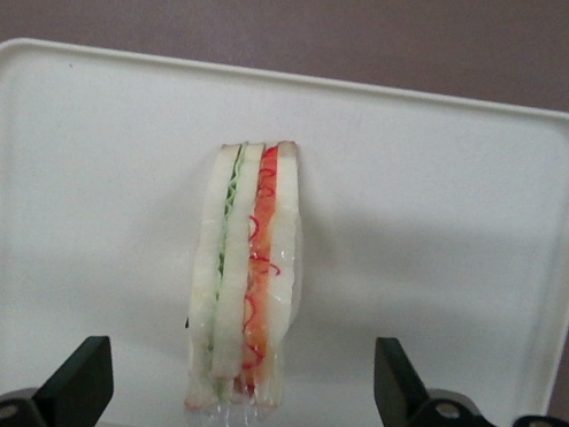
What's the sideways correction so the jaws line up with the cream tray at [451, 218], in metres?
right: 0.119
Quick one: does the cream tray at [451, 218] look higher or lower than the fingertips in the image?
higher
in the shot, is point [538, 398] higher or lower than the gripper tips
lower
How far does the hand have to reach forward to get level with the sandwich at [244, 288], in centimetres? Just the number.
4.3
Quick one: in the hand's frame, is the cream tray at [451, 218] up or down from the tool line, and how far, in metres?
up: 0.022
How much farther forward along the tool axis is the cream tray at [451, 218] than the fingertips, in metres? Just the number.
0.118
